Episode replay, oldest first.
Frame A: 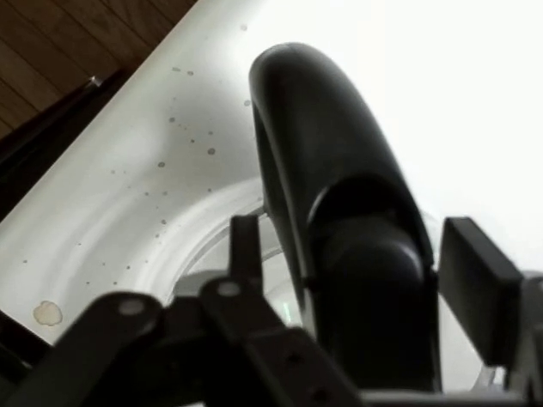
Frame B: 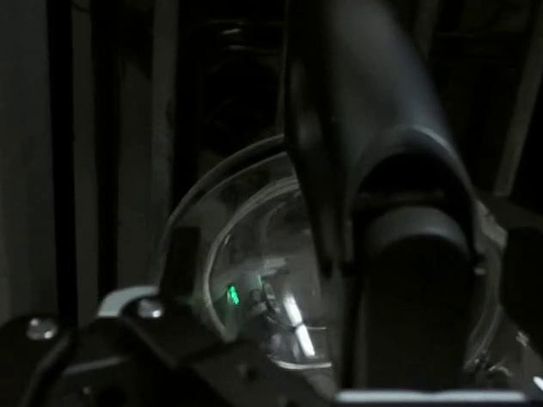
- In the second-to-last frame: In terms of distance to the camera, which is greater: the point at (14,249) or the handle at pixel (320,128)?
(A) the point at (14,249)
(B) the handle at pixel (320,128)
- (A)
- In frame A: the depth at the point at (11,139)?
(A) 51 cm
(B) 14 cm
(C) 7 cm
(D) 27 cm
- (A)
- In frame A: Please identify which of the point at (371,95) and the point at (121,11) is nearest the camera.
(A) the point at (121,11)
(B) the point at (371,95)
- (B)
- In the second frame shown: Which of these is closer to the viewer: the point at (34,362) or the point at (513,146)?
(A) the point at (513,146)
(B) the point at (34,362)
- (B)
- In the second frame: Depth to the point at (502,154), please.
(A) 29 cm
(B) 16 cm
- (A)
